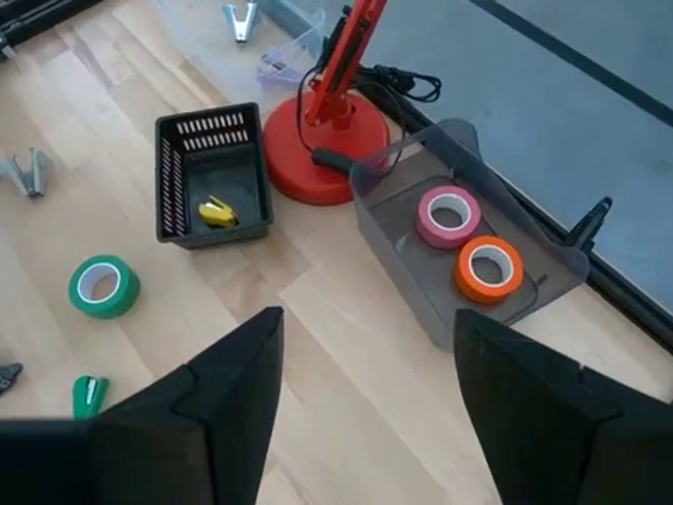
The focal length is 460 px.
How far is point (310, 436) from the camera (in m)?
0.405
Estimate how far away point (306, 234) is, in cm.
49.2
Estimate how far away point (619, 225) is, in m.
1.424
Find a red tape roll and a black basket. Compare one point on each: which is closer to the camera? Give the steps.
Red tape roll: at (449, 197), depth ~ 47.1 cm
Black basket: at (209, 140), depth ~ 52.9 cm
Depths: 47.1 < 52.9
Closer: red tape roll
